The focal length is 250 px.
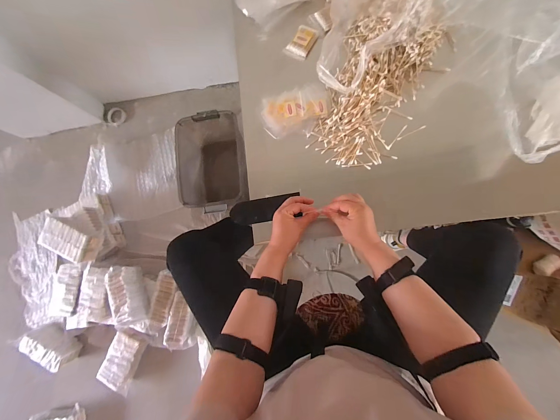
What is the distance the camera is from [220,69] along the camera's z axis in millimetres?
1149

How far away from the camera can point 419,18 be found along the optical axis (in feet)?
1.759

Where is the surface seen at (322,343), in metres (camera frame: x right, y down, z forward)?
(0.097, 0.307, 0.583)

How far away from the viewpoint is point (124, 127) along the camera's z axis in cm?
123.2

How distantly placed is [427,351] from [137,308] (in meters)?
0.950

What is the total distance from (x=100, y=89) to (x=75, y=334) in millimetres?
1066

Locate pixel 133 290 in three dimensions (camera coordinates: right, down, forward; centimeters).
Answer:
(-55.2, 30.2, 95.1)

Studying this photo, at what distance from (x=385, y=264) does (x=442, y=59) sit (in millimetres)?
545

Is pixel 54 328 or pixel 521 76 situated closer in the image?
pixel 521 76

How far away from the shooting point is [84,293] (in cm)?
98.0

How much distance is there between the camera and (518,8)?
1.803 ft

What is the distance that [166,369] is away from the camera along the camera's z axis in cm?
104.5

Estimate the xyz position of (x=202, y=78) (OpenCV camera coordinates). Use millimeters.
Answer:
(-355, -608, 1165)

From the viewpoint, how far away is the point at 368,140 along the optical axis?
23.86 inches

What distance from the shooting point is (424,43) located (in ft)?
1.876

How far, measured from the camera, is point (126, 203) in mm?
1146

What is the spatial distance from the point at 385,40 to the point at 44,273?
1584 millimetres

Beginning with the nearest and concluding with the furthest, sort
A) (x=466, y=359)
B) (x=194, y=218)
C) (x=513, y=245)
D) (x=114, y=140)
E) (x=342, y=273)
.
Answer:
1. (x=466, y=359)
2. (x=513, y=245)
3. (x=342, y=273)
4. (x=194, y=218)
5. (x=114, y=140)

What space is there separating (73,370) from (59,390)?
94 millimetres

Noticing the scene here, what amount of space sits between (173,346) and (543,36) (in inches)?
52.23

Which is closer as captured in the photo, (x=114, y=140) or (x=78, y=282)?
(x=78, y=282)

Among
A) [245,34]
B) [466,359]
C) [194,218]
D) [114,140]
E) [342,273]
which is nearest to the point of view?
[466,359]

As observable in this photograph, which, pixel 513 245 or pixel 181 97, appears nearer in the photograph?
pixel 513 245
